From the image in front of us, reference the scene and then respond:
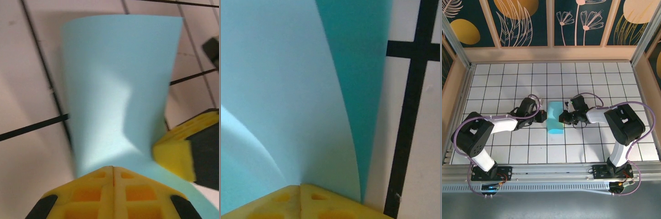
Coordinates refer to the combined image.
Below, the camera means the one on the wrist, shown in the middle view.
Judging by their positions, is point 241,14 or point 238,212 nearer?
point 238,212

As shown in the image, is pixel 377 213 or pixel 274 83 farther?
pixel 274 83

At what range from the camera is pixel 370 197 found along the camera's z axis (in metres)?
0.078

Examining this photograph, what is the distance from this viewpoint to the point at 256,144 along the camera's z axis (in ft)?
0.345

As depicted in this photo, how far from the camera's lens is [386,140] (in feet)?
0.235

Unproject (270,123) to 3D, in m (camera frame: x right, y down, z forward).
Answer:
(-0.024, 0.006, 0.097)

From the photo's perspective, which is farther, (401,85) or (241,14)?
(241,14)

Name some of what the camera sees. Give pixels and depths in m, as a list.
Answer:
- sheet [262,57]: 0.093 m

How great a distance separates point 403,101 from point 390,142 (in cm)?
1.2

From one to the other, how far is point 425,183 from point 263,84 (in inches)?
2.51

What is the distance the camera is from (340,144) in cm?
8.1

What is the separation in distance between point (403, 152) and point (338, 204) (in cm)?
2.4

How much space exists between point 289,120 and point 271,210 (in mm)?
33

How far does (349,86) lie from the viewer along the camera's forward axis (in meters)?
0.075

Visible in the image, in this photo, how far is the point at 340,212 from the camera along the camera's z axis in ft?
0.237

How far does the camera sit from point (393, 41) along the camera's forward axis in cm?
6.5

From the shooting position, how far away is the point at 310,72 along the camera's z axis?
8.2 centimetres

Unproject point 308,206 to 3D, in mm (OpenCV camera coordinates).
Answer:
(-7, 28, 73)
